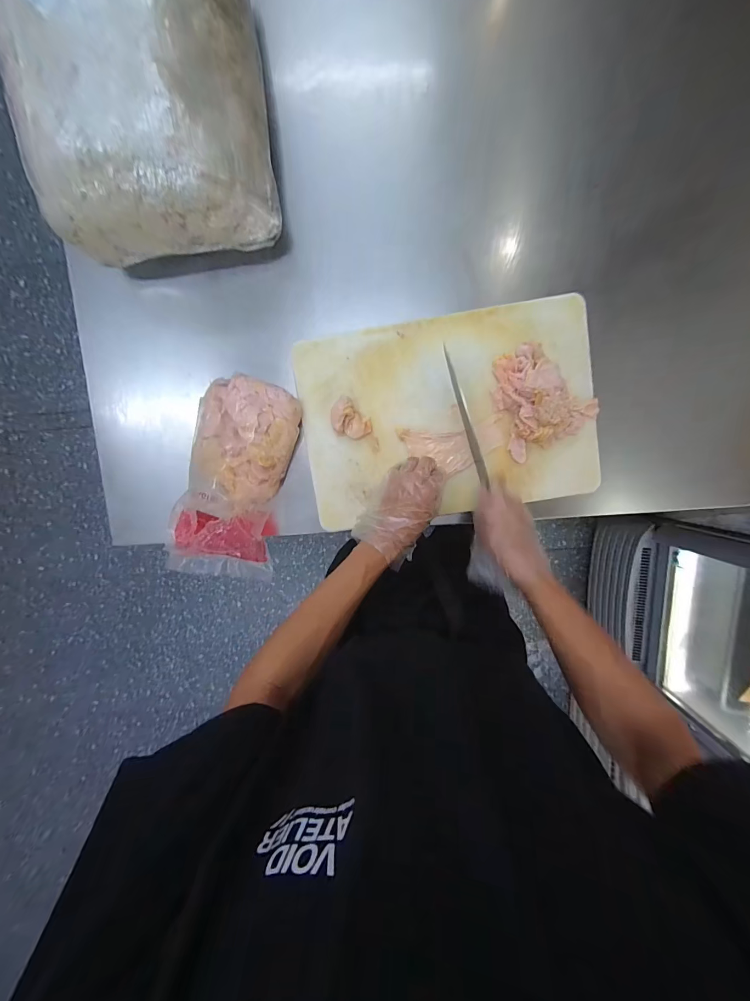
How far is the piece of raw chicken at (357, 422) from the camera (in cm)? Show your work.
Opposite edges: (334, 403), (376, 450)
Physical span ≈ 9.5 cm
Span in pixels = sqrt((376 - 334)^2 + (450 - 403)^2) = 63 px
Focal length ≈ 360 px
Distance from the camera = focal length * physical span / span in pixels = 360 * 9.5 / 63 = 54.3 cm
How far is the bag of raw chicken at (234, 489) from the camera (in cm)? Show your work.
Opposite edges: (256, 379), (214, 575)
Physical span ≈ 30.5 cm
Span in pixels = sqrt((256 - 214)^2 + (575 - 379)^2) = 200 px
Distance from the camera = focal length * physical span / span in pixels = 360 * 30.5 / 200 = 54.9 cm
